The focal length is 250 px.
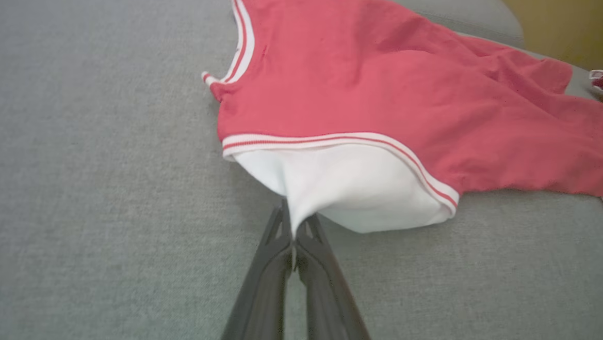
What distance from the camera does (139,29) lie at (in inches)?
8.93

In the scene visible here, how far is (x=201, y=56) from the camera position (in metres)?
0.22

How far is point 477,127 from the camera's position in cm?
21.5

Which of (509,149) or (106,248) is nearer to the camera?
(106,248)

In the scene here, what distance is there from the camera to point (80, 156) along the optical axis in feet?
0.48

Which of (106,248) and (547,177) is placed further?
(547,177)

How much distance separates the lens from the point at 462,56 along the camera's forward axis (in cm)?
26.7

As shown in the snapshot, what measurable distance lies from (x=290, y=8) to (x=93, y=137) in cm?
21.4

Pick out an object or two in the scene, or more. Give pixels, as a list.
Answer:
- white sleeve [355,189]

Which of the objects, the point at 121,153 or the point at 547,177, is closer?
the point at 121,153

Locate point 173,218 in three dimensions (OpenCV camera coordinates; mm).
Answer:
(-74, 28, 140)

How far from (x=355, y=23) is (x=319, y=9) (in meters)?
0.04

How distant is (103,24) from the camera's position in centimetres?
22.4

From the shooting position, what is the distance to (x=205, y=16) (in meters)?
0.26

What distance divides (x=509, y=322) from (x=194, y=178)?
223 millimetres

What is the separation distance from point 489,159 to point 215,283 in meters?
0.21

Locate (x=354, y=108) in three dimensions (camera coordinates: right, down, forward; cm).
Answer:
(4.0, -4.7, 19.8)

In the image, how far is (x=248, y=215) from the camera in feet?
0.49
